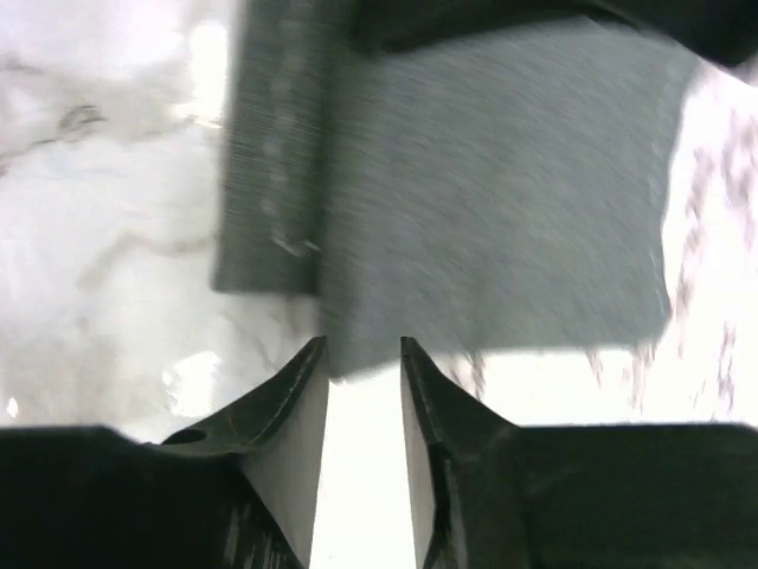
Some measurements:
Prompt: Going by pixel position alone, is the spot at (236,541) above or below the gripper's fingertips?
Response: The spot at (236,541) appears below the gripper's fingertips in the photo.

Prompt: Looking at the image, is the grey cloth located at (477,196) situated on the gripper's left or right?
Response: My answer: right.

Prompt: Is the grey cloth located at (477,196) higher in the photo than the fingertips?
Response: Yes.

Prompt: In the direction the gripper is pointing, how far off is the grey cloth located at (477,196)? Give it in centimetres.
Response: Roughly 10.3 centimetres ahead of the tips.

